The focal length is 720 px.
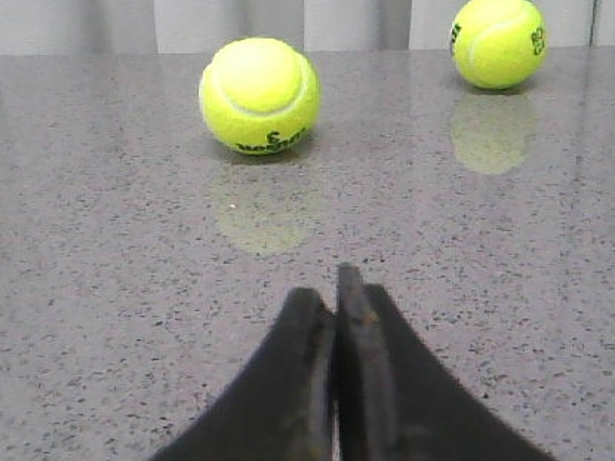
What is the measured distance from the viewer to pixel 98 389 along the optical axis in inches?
9.53

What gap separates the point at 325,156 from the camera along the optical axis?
16.16 inches

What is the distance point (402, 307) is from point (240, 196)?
4.95 inches

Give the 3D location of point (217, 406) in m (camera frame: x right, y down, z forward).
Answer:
(-0.010, 0.019, 0.083)

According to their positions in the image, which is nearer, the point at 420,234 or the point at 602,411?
the point at 602,411

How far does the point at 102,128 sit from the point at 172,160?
0.082 meters

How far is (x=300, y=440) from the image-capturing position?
74 millimetres

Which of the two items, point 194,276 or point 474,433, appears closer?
point 474,433

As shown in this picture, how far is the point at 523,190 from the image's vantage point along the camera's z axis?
359mm

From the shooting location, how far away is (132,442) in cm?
22.0

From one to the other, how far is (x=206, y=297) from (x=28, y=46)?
464 mm

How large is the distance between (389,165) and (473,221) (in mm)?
77

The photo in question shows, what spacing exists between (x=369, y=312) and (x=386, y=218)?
0.764ft

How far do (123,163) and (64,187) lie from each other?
38 mm

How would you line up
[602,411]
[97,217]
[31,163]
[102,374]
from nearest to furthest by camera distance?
[602,411], [102,374], [97,217], [31,163]

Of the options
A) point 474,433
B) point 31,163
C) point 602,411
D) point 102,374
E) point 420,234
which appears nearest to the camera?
point 474,433

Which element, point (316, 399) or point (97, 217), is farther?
point (97, 217)

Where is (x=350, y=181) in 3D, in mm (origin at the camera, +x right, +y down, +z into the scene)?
(22, -26, 378)

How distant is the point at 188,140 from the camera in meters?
0.442

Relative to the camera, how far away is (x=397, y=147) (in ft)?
1.369

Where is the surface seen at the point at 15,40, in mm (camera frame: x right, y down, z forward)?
(-260, -170, 650)

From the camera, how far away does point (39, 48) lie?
655mm

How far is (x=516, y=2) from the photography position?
47.8cm
